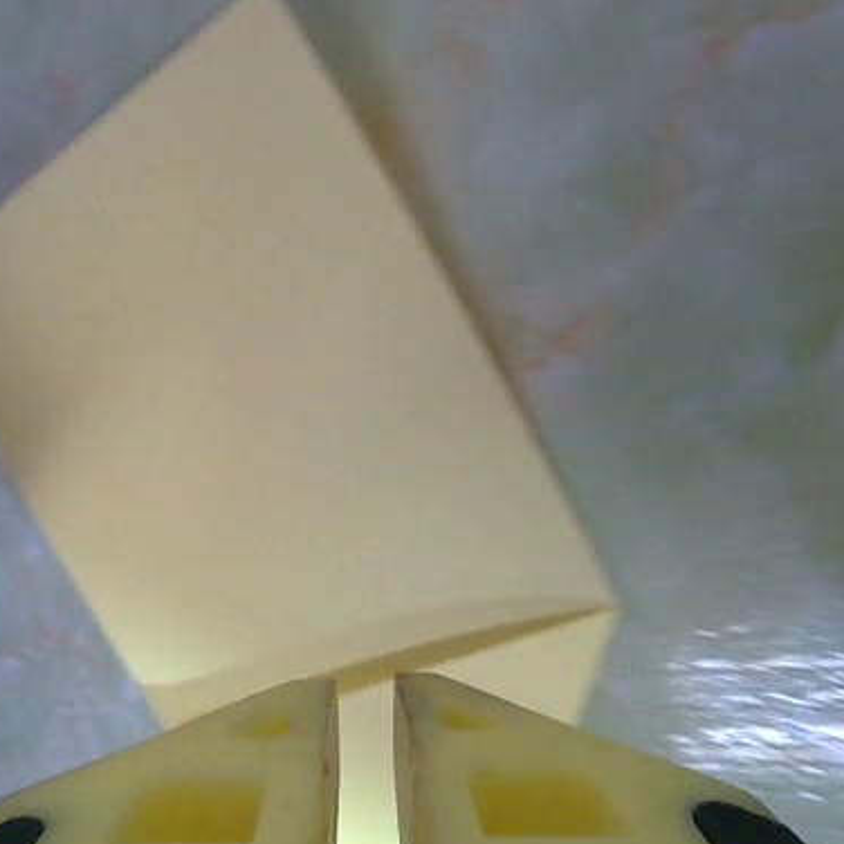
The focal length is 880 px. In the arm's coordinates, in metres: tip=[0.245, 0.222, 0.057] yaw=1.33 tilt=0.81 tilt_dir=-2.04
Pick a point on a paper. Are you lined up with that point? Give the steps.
Paper: at (212, 342)
Where the gripper would land if it went straight down: (589, 571)
Offset right in the picture ≈ -0.066 m
Offset up in the picture ≈ 0.025 m
Picture right, in the arm's axes = (cos(yaw), sin(yaw)) = (cos(1.33), sin(1.33)) = (0.238, 0.971)
Picture up, in the arm's axes = (-sin(yaw), cos(yaw)) = (-0.971, 0.238)
Move = offset right × picture right + offset up × picture up = -0.066 × (0.238, 0.971) + 0.025 × (-0.971, 0.238) = (-0.040, -0.058) m
New position = tip + move = (0.245, 0.222) + (-0.040, -0.058) = (0.205, 0.164) m
Length of the move = √((-0.040)² + (-0.058)²) = 0.070 m
Lined up (within 0.02 m)? 0.070 ≥ 0.02, so no
